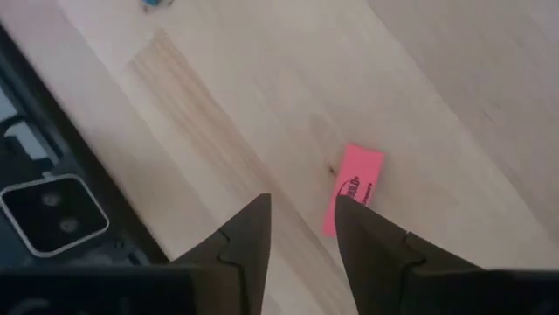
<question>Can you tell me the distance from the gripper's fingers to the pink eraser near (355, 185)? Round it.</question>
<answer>around 5 centimeters</answer>
